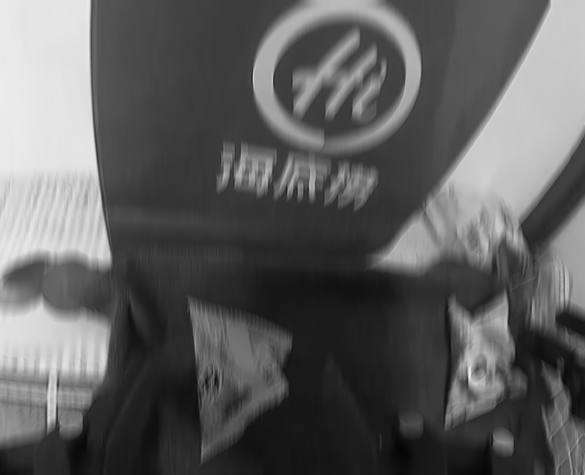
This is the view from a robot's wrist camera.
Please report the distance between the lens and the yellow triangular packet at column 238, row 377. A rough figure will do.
5 in
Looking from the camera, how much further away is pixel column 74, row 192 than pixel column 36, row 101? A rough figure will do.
2 in
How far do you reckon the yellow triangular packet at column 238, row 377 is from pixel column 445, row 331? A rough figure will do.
8 in
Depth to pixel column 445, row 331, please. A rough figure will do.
10 in
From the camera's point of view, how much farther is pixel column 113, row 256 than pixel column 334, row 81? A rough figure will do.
2 in
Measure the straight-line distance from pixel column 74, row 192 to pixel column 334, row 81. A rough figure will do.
9 in
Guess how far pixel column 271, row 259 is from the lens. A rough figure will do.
8 in
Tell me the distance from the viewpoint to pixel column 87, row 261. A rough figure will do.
8 in
